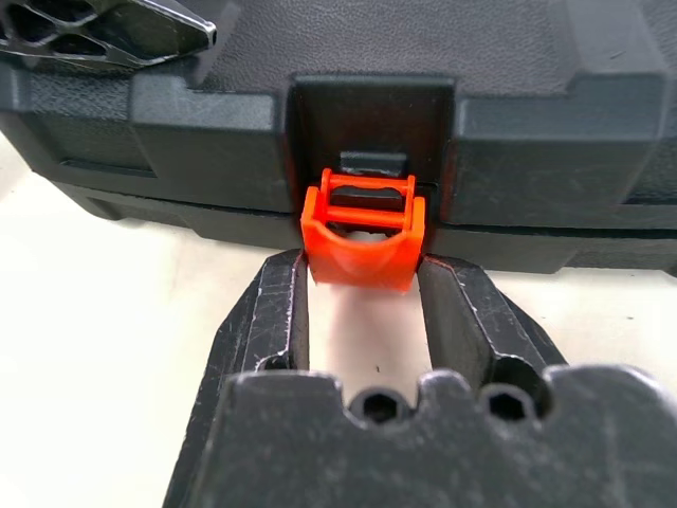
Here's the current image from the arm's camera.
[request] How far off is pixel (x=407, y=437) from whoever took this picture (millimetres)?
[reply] Approx. 50 millimetres
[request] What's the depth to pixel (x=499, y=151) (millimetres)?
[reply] Approx. 85 millimetres
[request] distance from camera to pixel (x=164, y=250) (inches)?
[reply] Approx. 6.0 inches
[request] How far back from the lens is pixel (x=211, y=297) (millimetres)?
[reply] Approx. 139 millimetres
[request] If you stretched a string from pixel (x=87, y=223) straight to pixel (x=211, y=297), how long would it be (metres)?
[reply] Approx. 0.066 metres
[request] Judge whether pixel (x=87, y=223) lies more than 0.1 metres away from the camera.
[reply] Yes
